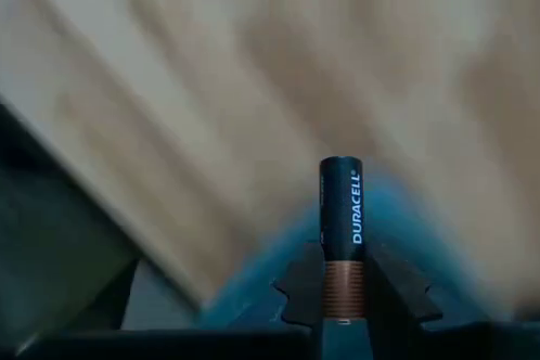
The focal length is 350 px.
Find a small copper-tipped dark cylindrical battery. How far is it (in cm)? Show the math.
Pixel: (341, 168)
Endpoints: (340, 157), (344, 319)
Span in pixels = sqrt((344 - 340)^2 + (319 - 157)^2) = 162 px
Real span: about 4.8 cm
Distance from the camera = focal length * real span / span in pixels = 350 * 4.8 / 162 = 10.4 cm
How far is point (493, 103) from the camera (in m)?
0.221
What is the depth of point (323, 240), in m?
0.104
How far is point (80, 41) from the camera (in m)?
0.244
